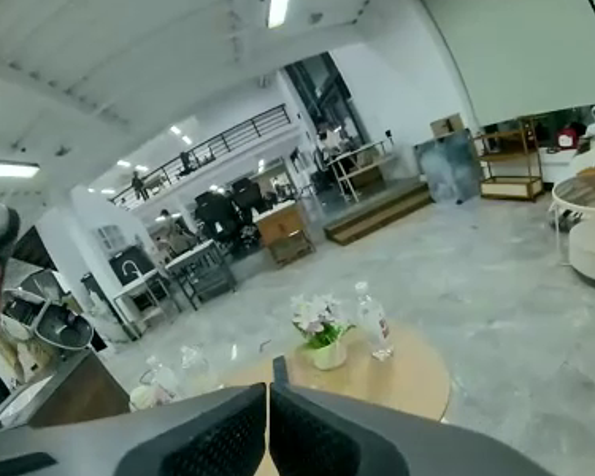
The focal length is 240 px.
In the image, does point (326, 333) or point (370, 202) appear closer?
point (326, 333)

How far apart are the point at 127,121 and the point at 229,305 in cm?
296.8

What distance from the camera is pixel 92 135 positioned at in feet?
8.157

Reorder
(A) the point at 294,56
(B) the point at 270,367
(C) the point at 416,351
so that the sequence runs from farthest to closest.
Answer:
1. (A) the point at 294,56
2. (B) the point at 270,367
3. (C) the point at 416,351

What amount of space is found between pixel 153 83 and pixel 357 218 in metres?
3.152

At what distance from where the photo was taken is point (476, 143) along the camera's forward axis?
2521 millimetres

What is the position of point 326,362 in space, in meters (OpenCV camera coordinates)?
(0.088, 0.354, 0.627)

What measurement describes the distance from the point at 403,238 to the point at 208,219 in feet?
9.449

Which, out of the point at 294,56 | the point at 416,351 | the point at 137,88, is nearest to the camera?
the point at 416,351

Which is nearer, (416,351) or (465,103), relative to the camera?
(416,351)

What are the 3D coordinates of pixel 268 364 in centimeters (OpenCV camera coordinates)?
(-9.5, 44.3, 76.2)

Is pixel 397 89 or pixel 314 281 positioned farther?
pixel 397 89

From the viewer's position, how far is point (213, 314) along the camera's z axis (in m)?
2.740

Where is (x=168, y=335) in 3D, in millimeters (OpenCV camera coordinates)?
(-1696, 1268, 2709)

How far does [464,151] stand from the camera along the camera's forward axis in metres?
2.530

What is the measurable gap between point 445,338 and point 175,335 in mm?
2879

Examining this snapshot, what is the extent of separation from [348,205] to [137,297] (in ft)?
12.826

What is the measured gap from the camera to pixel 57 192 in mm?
2767

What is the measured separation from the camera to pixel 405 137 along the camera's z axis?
378.1cm

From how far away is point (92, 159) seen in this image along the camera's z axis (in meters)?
2.806

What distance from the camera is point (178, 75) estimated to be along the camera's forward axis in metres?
2.575

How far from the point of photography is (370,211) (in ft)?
10.870

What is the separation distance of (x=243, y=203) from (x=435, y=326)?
3370 millimetres
